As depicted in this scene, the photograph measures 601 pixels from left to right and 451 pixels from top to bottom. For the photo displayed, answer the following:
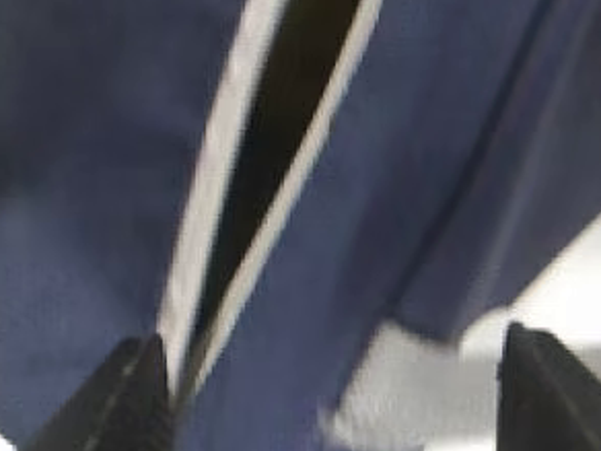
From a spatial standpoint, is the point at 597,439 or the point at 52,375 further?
the point at 52,375

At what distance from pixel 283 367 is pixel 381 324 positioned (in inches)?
0.65

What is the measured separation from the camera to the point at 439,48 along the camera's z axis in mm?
139

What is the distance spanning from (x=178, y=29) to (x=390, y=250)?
0.049m

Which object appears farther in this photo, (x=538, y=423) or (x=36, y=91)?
(x=36, y=91)

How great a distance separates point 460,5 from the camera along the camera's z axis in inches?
5.41

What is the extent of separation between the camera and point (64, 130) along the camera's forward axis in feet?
0.563

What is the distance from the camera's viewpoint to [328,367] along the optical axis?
15.4 cm

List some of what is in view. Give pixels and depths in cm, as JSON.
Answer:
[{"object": "bag", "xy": [89, 46], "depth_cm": 16.8}]

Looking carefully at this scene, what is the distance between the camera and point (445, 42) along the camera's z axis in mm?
139

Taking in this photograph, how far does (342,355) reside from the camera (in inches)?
6.07

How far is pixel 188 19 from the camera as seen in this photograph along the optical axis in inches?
6.26

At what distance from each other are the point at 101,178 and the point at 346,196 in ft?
0.152

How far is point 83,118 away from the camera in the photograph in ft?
0.557

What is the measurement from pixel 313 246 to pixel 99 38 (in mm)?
53

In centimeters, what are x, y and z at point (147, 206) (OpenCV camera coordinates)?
(-2.5, -0.3, 16.4)

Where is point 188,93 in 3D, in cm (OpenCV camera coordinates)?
(-1.8, -2.1, 16.1)
